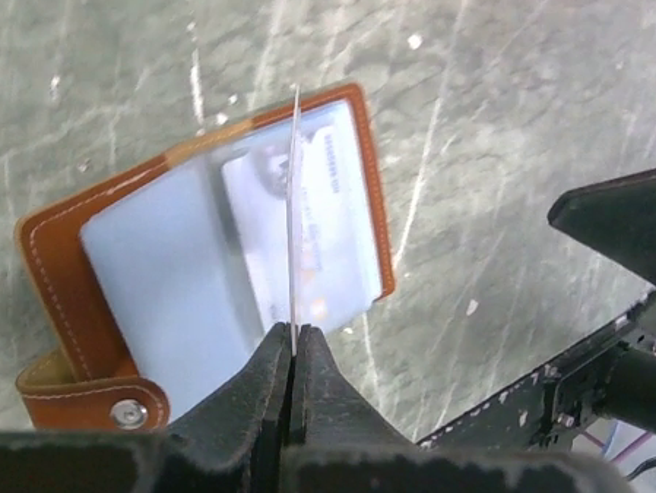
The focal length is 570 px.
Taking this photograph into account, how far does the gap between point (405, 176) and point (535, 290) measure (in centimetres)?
16.5

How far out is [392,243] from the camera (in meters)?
0.29

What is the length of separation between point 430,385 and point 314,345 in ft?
0.72

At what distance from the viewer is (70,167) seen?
0.598ft

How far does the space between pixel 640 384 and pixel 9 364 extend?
453 mm

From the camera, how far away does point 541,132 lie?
363 mm

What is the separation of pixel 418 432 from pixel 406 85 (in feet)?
0.65

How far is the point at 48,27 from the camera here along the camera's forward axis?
171 mm

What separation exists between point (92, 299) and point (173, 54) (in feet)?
0.29

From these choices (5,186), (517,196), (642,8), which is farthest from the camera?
(642,8)

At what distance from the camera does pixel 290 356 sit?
0.13m

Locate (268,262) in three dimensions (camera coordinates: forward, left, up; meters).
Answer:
(0.228, 0.024, -0.007)

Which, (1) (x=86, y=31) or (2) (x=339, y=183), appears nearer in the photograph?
(1) (x=86, y=31)

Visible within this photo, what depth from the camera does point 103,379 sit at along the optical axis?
0.17 metres

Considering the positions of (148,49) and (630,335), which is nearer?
(148,49)

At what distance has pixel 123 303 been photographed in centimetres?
16.9

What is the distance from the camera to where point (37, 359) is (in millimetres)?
185

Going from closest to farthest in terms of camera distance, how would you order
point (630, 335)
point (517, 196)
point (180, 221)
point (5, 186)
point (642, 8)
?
point (5, 186)
point (180, 221)
point (517, 196)
point (642, 8)
point (630, 335)

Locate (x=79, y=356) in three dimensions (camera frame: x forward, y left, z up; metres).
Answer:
(0.162, 0.071, -0.032)

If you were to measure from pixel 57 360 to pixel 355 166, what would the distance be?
5.51 inches

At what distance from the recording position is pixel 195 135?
209 millimetres

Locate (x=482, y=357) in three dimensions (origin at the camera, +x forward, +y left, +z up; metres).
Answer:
(0.368, -0.100, -0.072)

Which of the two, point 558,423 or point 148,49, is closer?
point 148,49
